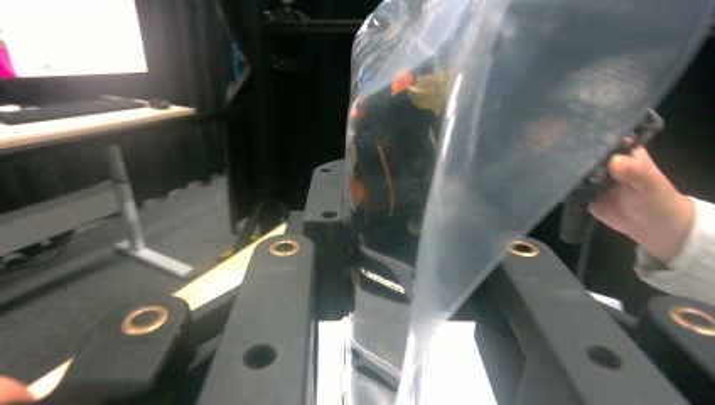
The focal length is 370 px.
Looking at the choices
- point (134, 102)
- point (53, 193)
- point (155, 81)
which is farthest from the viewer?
point (155, 81)

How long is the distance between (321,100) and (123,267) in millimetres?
1211

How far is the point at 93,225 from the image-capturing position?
2.065m

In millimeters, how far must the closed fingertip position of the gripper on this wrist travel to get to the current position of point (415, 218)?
43

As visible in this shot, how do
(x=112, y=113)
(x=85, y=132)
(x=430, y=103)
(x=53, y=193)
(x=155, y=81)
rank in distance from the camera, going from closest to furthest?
(x=430, y=103) < (x=85, y=132) < (x=112, y=113) < (x=53, y=193) < (x=155, y=81)

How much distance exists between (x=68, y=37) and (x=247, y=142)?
2.360 ft

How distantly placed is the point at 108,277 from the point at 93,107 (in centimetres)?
76.9

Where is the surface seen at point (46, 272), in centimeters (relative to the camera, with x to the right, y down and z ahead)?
(-141.4, 31.7, 164.9)

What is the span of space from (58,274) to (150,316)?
6.801 ft

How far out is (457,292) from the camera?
0.223ft

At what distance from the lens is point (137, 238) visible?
1740 millimetres

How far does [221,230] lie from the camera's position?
2.011m

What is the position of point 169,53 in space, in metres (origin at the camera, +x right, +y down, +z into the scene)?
(-1.096, -0.872, 2.119)

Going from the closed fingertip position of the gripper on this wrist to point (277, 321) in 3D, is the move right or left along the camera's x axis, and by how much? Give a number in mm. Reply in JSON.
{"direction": "left", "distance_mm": 22}

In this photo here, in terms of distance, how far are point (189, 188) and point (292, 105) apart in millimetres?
1445

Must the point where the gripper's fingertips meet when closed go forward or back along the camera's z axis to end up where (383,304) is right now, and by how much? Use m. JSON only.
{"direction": "back", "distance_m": 0.033}

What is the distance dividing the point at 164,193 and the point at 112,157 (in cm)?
81.4

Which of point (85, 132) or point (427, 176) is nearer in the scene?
point (427, 176)

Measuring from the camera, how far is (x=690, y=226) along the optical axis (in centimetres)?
36.0

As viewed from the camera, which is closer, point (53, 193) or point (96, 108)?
point (96, 108)

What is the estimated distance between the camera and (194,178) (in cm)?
250.6

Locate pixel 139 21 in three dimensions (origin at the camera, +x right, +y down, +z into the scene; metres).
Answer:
(-0.910, -0.757, 1.511)

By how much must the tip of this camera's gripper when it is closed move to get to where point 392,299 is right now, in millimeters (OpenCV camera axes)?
(-3, 18, -35)

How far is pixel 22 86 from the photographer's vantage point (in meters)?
1.366

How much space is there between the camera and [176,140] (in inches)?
91.00

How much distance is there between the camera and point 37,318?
1.384 m

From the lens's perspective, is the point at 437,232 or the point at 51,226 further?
the point at 51,226
